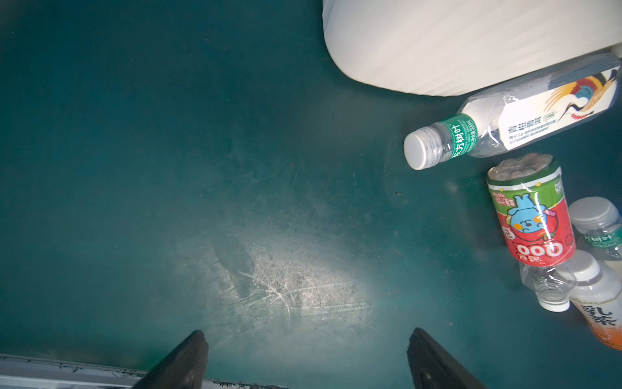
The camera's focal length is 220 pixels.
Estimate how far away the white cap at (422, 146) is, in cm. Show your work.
True size ≈ 3.8 cm
Endpoints: (417, 130), (429, 167)
Size in the image = √((429 − 417)² + (167 − 130)²) = 39 px
Depth = focal length × true size ÷ size in the image = 220 × 3.8 ÷ 39 = 21.4 cm
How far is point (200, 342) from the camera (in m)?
0.086
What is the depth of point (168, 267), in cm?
22.8
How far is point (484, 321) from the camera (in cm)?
32.6
